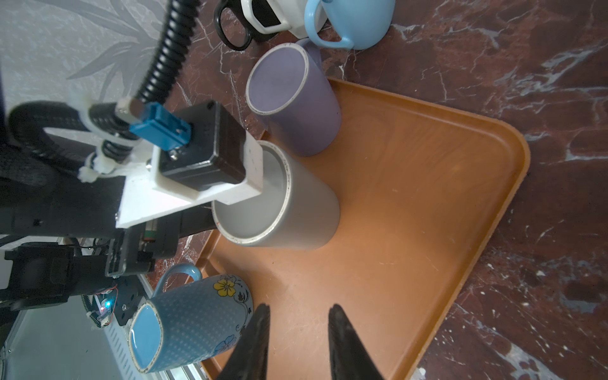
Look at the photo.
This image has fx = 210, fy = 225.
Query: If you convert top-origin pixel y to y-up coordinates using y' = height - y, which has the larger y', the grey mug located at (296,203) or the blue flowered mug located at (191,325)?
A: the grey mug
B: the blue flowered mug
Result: A
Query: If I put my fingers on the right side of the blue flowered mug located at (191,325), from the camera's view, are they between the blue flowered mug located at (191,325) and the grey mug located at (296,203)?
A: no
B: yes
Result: B
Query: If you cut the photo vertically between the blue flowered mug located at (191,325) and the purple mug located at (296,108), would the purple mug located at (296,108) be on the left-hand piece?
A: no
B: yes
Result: A
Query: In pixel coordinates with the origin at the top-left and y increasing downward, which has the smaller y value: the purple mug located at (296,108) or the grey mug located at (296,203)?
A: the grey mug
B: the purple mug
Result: B
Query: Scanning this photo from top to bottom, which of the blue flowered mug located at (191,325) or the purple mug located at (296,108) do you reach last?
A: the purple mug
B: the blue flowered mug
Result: B
